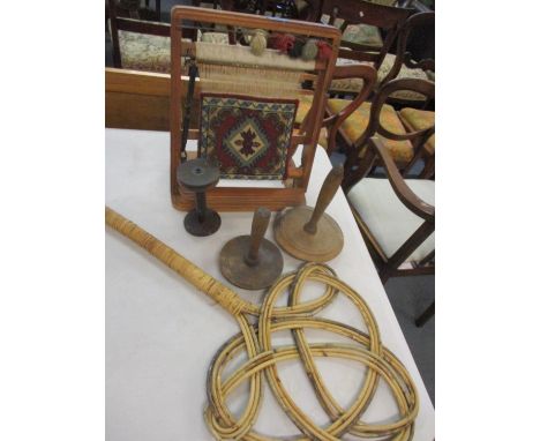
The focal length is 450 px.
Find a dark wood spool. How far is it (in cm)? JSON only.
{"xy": [199, 186], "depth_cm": 76.1}
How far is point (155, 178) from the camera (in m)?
0.98
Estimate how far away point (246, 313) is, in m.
0.79
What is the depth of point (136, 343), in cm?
74.0
